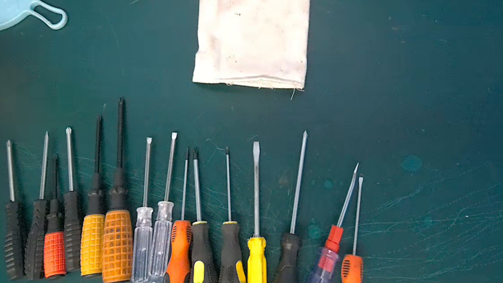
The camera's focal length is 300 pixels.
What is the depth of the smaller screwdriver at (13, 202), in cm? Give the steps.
Actual size ≈ 12.4 cm
Edge pixels: (13, 159), (14, 279)
Size in the image = √((14 − 13)² + (279 − 159)²) = 120 px
Distance from the camera = focal length × actual size / size in the image = 300 × 12.4 / 120 = 31.0 cm
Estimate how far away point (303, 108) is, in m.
0.328
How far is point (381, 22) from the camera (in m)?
0.347
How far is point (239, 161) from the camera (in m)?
0.319
